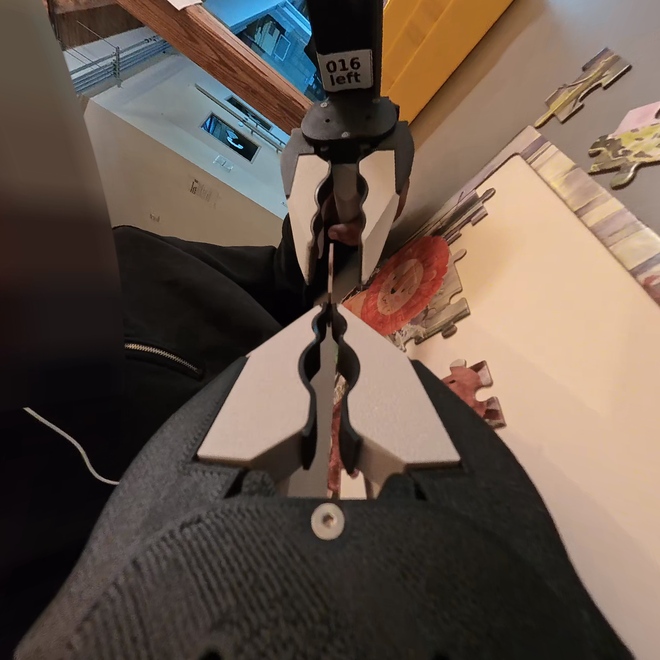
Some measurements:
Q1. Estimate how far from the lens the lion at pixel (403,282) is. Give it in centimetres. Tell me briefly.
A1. The range from the camera to the lion at pixel (403,282) is 23.7cm.

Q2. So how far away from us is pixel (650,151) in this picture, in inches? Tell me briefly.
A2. In this image, the depth of pixel (650,151) is roughly 4.7in.

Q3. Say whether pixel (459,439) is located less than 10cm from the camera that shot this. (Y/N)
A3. Y

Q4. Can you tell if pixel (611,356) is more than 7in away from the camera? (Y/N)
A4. N

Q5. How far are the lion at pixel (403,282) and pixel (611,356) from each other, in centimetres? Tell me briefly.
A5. The segment joining the lion at pixel (403,282) and pixel (611,356) has a length of 15.0cm.

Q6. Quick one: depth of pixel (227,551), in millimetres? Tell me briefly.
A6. Pixel (227,551) appears at a camera distance of 46mm.

